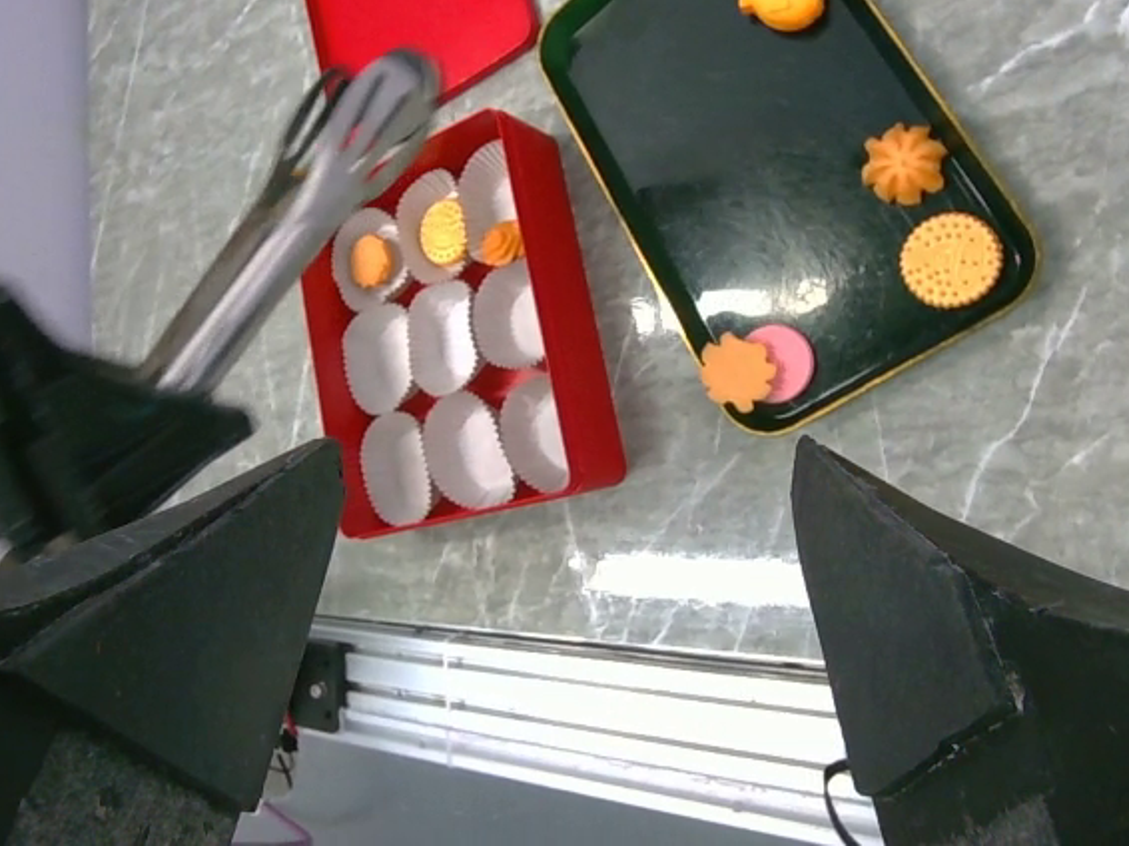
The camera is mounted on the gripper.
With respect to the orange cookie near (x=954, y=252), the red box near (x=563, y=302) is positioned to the left in the frame.
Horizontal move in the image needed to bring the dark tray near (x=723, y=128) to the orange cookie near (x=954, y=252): right.
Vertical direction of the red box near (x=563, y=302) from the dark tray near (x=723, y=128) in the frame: down
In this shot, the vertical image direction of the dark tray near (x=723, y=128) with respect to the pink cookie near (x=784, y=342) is up.
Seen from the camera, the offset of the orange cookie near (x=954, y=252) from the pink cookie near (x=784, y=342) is 0.076 m right, 0.045 m up and 0.046 m back.
